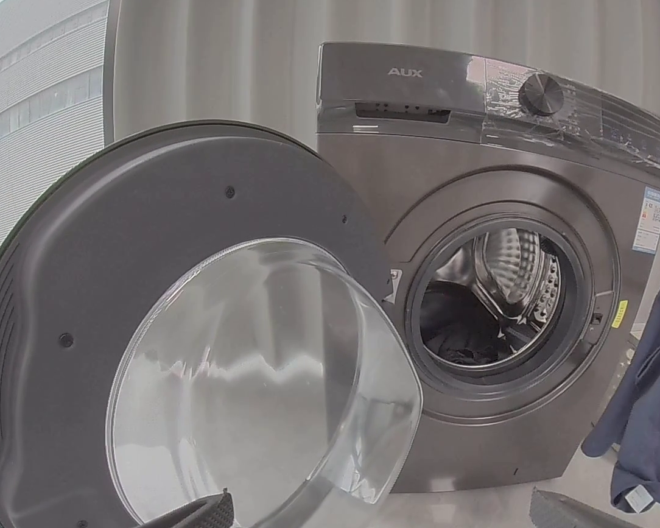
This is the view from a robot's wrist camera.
- Okay, the point at (501, 88) versus the point at (142, 108): which one's closer to the camera?
- The point at (501, 88).
- Is it the point at (484, 367) or the point at (330, 177) that's closer to the camera?
- The point at (330, 177).
- What depth would a depth sensor at the camera report for the point at (137, 275)?
- 16.6 centimeters.
- Distance of the point at (142, 108) relative to the point at (501, 88)?
- 96.9 centimeters.
- The point at (228, 377) is it farther from camera than the point at (232, 65)? Reply YES or NO.
- NO.
- I'm wondering how far the point at (228, 377) is from the point at (484, 367).
- 51.2 centimeters.
- Any idea how far the point at (137, 275) is from the point at (330, 177)?
- 17.7 centimeters.
